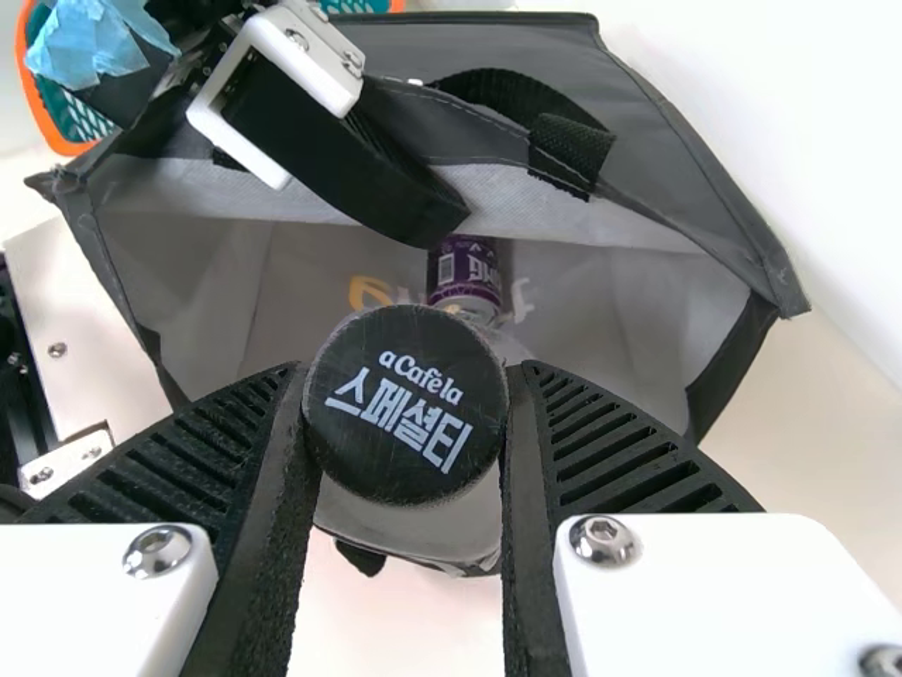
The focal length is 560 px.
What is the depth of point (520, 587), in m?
0.064
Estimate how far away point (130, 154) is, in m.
0.193
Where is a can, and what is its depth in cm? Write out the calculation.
Pixel: (461, 274)
Opposite edges: (427, 280), (499, 280)
Size in pixels = 499 - 427 = 72 px
True size ≈ 5.3 cm
Depth = focal length * true size / size in pixels = 560 * 5.3 / 72 = 41.2 cm
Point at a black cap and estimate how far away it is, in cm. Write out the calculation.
Pixel: (405, 395)
Opposite edges: (303, 404), (506, 404)
Size in pixels = 506 - 303 = 203 px
True size ≈ 3.7 cm
Depth = focal length * true size / size in pixels = 560 * 3.7 / 203 = 10.2 cm
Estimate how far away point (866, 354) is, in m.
0.446
